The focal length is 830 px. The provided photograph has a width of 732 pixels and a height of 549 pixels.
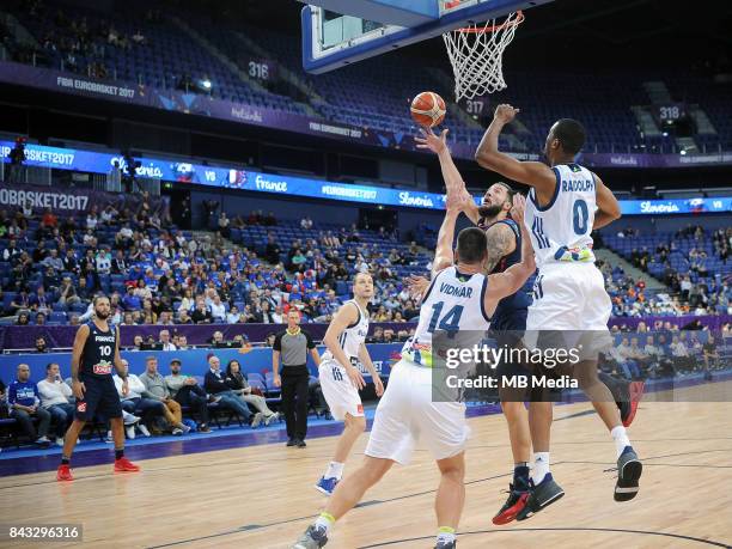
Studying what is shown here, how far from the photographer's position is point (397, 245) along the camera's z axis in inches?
1230

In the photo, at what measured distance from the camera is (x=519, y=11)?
9.41 m

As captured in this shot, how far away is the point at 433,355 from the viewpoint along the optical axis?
185 inches

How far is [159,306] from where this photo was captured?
55.1 ft

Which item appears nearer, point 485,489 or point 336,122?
point 485,489

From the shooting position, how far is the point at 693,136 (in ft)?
135

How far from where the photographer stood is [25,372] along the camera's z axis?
11625 mm

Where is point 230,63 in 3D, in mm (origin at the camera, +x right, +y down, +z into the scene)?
(-5122, -7943, 31203)

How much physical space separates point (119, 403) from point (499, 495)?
4714 millimetres

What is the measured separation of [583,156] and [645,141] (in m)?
4.88

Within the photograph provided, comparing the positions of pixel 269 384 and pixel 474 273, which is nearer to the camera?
pixel 474 273

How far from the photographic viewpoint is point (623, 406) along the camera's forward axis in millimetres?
5793

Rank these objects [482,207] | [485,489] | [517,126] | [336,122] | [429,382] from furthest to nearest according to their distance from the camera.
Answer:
[517,126] → [336,122] → [485,489] → [482,207] → [429,382]

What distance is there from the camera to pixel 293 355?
1204 cm

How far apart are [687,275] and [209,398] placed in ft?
84.1

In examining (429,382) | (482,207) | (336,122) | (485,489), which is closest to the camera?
(429,382)

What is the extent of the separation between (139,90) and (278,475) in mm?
18419

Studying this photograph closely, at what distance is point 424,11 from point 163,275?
443 inches

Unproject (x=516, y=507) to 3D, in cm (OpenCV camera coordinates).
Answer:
(94, 146, 518)

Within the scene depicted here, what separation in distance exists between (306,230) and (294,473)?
20.1m

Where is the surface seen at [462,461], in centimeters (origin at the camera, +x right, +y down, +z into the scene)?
(57, 110, 488)

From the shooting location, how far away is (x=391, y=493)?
7.75 metres
